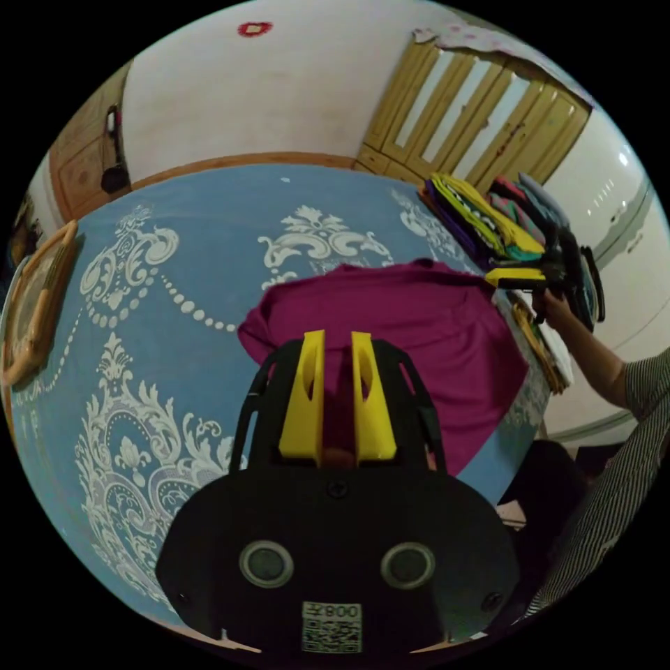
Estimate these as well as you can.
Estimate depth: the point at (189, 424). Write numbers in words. twenty-three centimetres
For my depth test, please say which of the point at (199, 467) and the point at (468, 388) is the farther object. the point at (468, 388)
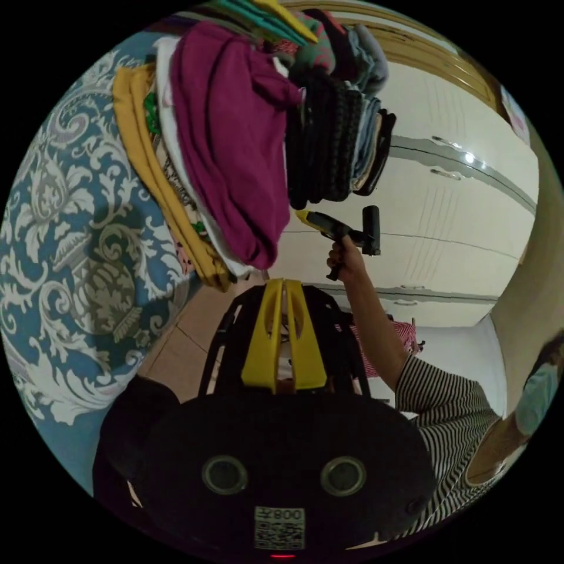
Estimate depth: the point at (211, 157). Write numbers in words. twenty-four centimetres
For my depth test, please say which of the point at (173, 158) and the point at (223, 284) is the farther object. the point at (223, 284)
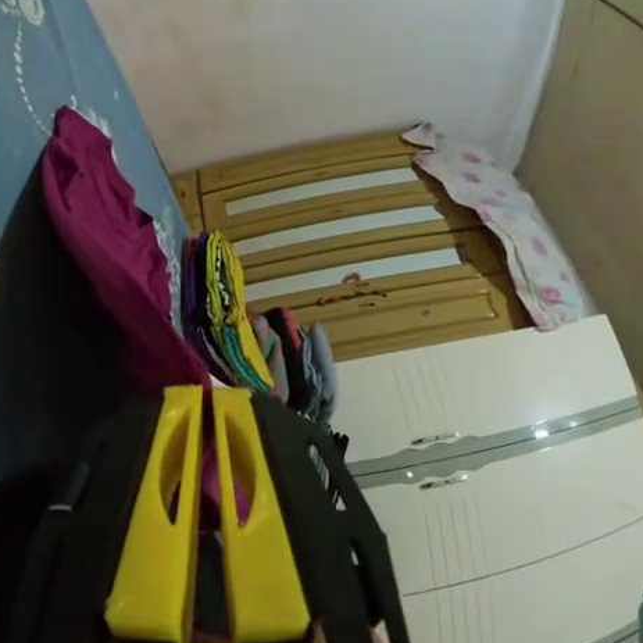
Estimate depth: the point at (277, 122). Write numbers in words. three hundred fifty-six centimetres
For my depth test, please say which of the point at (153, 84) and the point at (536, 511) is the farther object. the point at (153, 84)
